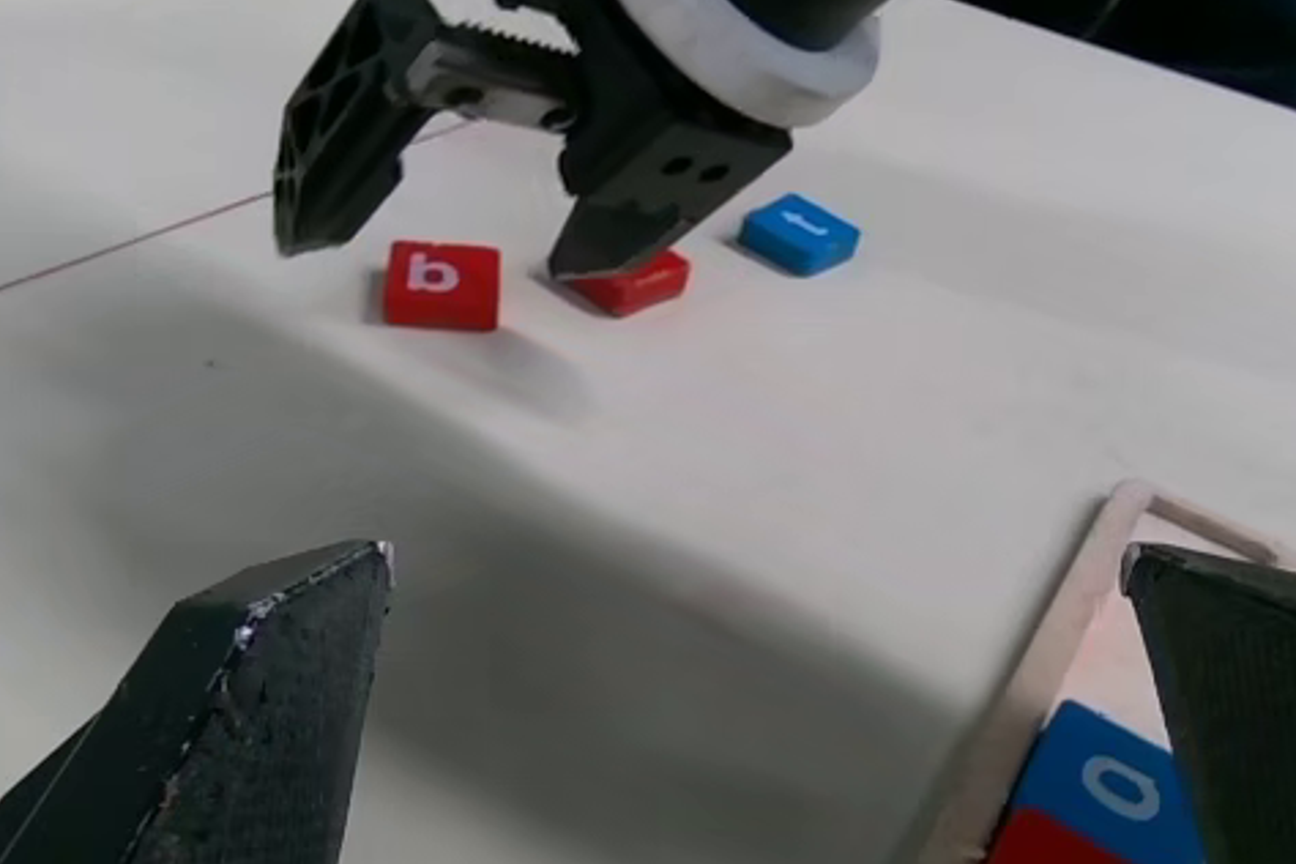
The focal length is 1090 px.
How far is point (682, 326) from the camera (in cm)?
31.1
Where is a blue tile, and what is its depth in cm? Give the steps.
Position in the image: (797, 239)
Edges: (751, 214), (846, 262)
Size in pixels = sqrt((846 - 751)^2 + (262 - 214)^2) = 106 px
Physical size: about 3.5 cm
Distance from the camera = focal length * physical size / size in pixels = 1090 * 3.5 / 106 = 36.0 cm
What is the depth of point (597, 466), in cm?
25.3
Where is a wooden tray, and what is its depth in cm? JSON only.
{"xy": [1075, 660], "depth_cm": 22.8}
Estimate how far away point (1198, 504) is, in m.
0.283
